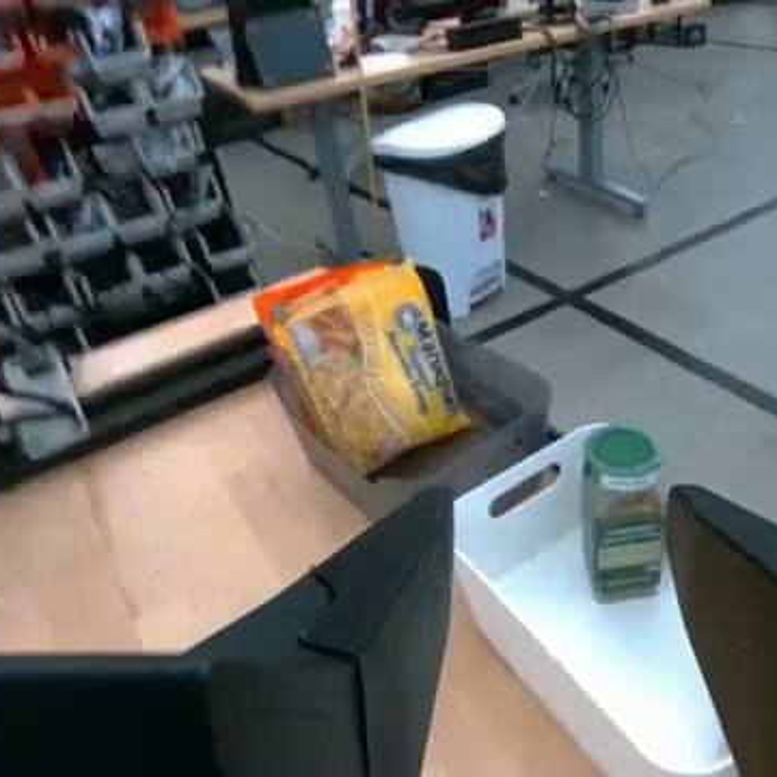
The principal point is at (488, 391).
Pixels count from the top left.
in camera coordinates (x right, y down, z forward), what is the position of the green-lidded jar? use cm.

(7.2, 5.1, 37.5)

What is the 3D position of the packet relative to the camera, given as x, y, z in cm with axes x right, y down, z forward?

(-10.7, -5.4, 51.8)

